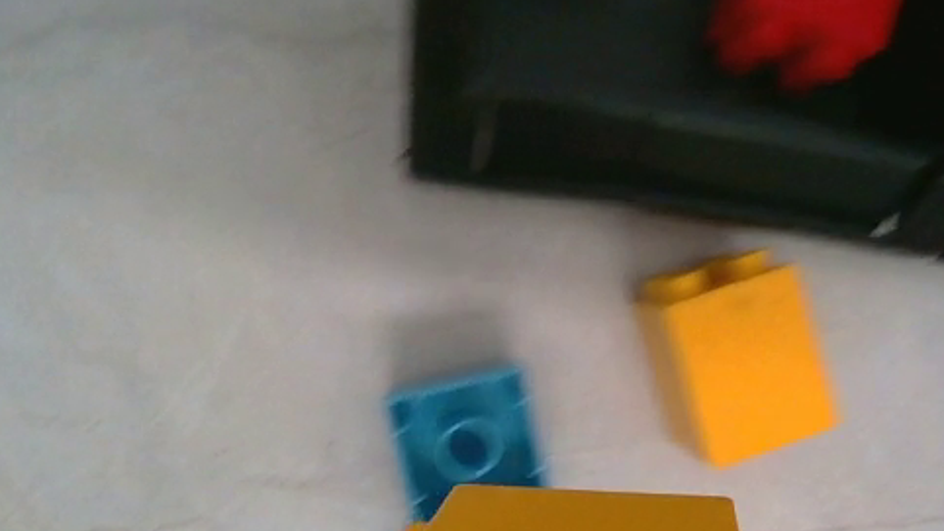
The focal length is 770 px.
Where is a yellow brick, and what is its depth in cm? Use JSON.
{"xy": [729, 330], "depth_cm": 16.7}
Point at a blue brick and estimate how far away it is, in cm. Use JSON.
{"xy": [459, 428], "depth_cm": 17.1}
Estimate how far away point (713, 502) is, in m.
0.092
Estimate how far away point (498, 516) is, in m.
0.089
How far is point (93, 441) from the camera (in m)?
0.180
